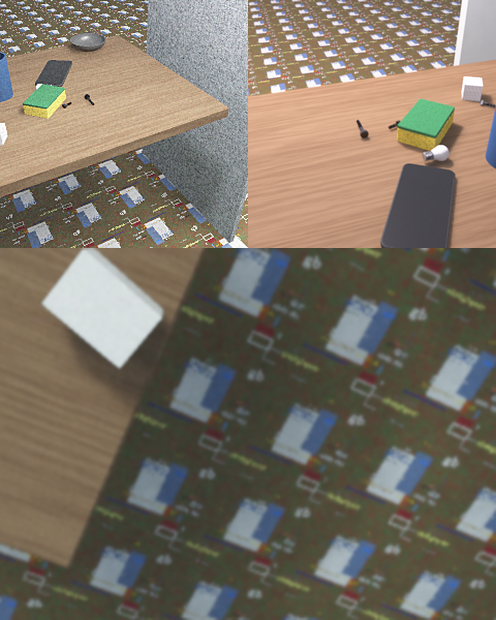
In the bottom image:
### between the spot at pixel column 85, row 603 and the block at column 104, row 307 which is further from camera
Between the spot at pixel column 85, row 603 and the block at column 104, row 307, the greater distance from the camera belongs to the spot at pixel column 85, row 603.

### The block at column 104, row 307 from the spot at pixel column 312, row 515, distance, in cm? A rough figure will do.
distance from the block at column 104, row 307 to the spot at pixel column 312, row 515 is roughly 84 centimetres

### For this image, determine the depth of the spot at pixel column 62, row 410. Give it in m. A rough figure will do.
Relative to the camera, the spot at pixel column 62, row 410 sits at a depth of 0.33 metres.

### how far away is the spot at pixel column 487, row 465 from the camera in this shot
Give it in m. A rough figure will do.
From where the picture was taken, the spot at pixel column 487, row 465 is about 1.07 metres away.

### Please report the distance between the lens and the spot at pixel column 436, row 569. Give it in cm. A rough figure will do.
From the viewpoint of this photo, the spot at pixel column 436, row 569 is 114 centimetres away.

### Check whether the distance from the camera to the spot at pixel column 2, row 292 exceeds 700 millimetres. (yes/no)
No.

